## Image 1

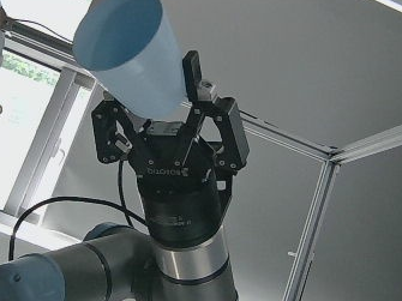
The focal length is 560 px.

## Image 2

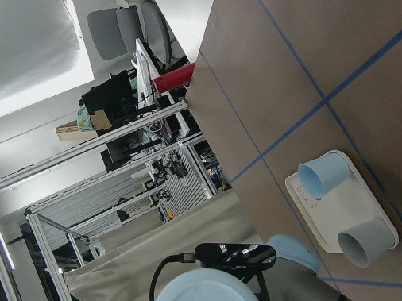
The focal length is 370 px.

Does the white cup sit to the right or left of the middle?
right
